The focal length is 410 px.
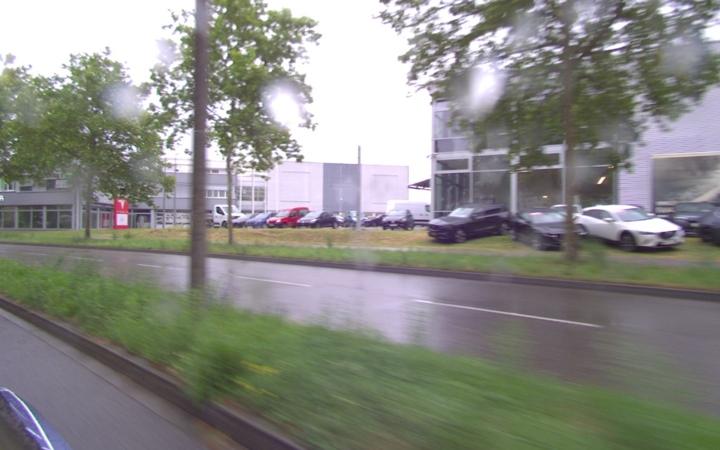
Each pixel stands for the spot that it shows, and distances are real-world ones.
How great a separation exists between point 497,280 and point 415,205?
28978mm

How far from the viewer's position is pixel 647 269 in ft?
33.4

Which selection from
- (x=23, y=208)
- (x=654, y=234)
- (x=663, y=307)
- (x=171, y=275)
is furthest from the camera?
(x=23, y=208)

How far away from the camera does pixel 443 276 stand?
1074 centimetres

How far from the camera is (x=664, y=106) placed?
34.7 feet

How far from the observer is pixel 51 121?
982 inches

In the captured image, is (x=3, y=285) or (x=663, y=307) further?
(x=3, y=285)

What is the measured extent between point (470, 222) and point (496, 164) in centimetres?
741

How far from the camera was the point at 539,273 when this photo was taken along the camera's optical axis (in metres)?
9.62

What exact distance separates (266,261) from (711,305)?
12658mm

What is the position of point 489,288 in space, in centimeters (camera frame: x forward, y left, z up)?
(1012, -315, -150)

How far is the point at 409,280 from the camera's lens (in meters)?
11.5

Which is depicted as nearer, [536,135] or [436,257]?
[436,257]

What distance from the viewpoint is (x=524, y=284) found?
9.41 meters

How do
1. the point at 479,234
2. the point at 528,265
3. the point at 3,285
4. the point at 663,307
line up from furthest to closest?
the point at 479,234 > the point at 528,265 > the point at 3,285 > the point at 663,307

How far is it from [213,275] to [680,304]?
10.9 meters

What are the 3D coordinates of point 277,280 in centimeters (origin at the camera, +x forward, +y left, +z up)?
(1088, 214, -141)

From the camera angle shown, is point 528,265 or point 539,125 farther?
point 539,125

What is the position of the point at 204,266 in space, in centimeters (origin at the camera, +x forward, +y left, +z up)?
(1440, 538, -140)

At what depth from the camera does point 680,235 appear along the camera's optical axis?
14272 millimetres

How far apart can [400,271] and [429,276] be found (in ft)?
3.26

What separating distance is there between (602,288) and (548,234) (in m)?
8.00

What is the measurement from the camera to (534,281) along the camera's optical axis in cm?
933
